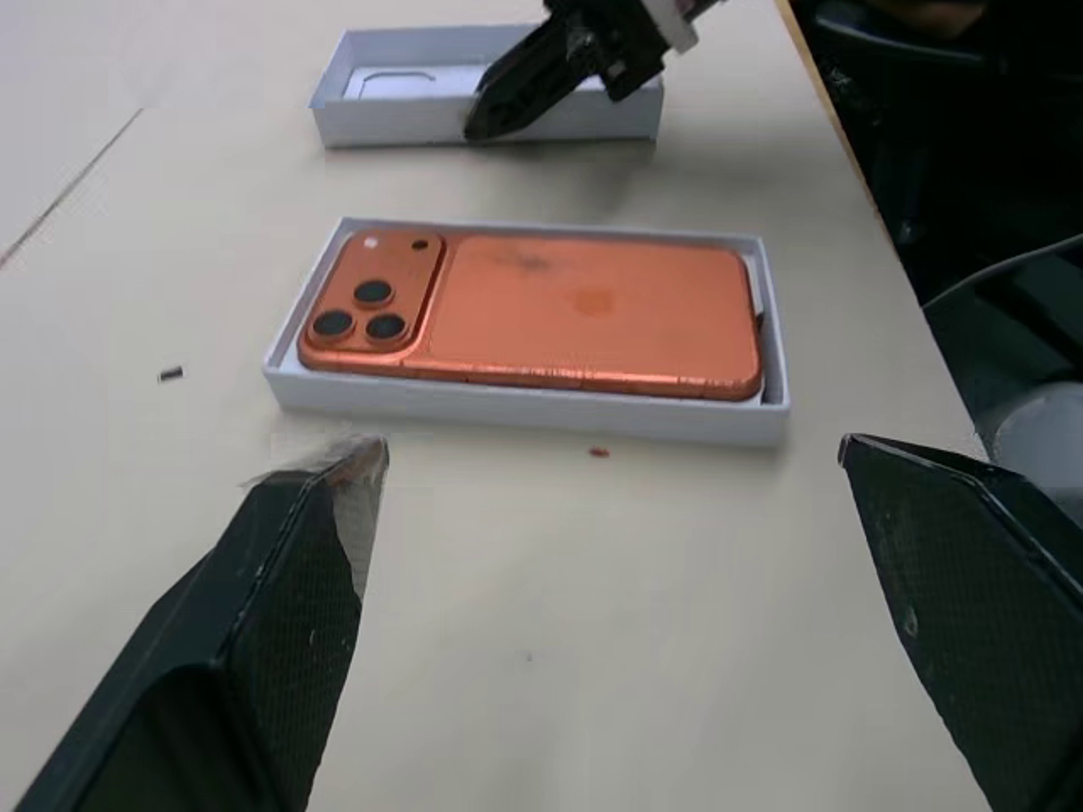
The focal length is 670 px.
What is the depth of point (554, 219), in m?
0.286
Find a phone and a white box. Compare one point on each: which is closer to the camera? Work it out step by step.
Phone: at (599, 313), depth ≈ 23.4 cm
White box: at (757, 422), depth ≈ 20.6 cm
Compare the depths: 20.6 < 23.4
Closer to the camera: white box
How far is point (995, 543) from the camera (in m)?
0.069
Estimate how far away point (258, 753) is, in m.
0.061
